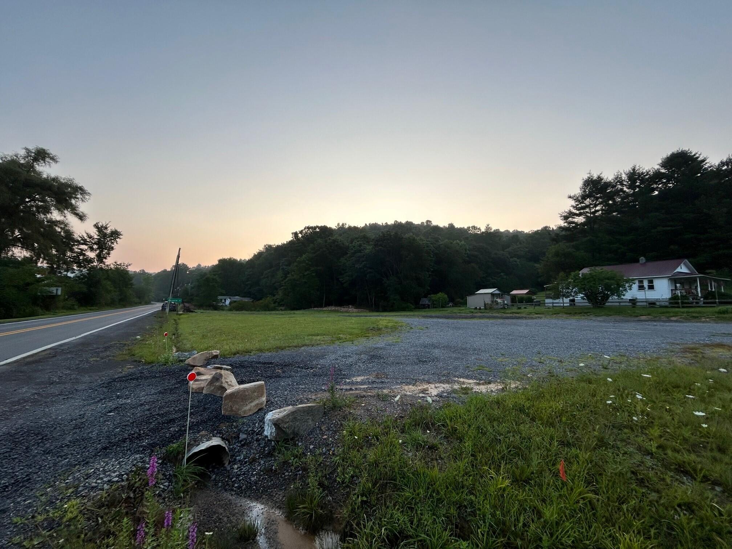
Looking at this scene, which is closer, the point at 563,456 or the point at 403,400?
the point at 563,456

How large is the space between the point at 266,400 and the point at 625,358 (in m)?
8.44

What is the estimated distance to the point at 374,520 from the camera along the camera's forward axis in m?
2.44

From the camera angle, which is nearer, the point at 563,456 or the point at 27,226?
the point at 563,456

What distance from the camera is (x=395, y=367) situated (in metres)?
6.94

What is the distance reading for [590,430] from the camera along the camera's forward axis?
339cm

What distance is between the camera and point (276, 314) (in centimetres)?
3688

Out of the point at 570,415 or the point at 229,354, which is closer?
the point at 570,415

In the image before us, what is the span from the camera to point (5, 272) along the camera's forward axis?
81.7 ft

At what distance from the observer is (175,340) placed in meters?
11.4

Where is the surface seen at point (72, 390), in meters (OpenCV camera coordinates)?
(-5.32, 2.09, 5.43)

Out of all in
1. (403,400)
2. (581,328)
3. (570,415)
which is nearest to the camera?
(570,415)

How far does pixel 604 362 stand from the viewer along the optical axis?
6.98 metres

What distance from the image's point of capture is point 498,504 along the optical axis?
94.9 inches

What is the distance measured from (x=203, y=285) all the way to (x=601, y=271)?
69.2 meters

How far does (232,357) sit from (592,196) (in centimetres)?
6125

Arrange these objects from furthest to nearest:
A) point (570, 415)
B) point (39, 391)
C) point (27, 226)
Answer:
point (27, 226) → point (39, 391) → point (570, 415)

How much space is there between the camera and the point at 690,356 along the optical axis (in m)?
7.62

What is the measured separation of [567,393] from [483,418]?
6.01 ft

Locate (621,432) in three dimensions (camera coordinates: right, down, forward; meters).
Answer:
(2.86, 1.77, 3.36)

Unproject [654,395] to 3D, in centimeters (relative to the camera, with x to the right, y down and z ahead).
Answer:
(418, 176, 436)

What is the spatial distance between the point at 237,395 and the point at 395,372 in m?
3.34

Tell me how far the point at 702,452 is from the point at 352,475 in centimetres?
345
